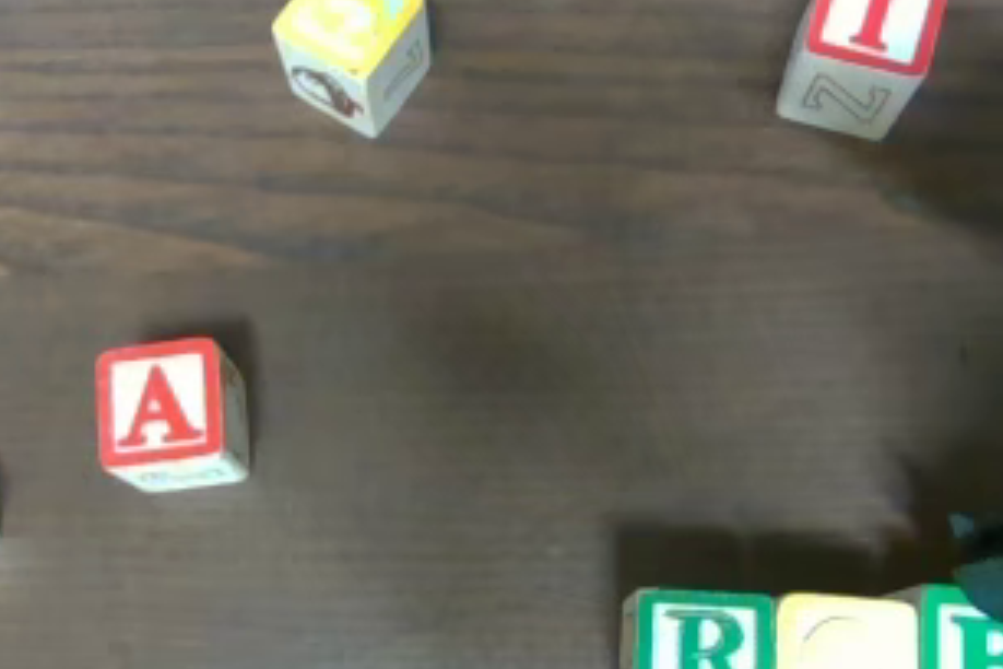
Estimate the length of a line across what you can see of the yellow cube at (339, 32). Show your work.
Real span ≈ 4.2 cm
Edge pixels: (289, 2), (421, 81)
Span in the image = √((421 − 289)² + (81 − 2)²) = 154 px
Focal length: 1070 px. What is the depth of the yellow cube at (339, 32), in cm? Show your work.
Depth = focal length × real span ÷ span in the image = 1070 × 4.2 ÷ 154 = 29.2 cm
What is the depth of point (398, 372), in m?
0.284
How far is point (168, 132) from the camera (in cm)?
30.6
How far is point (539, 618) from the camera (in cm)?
26.7
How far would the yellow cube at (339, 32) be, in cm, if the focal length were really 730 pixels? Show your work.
Depth = focal length × real span ÷ span in the image = 730 × 4.2 ÷ 154 = 19.9 cm
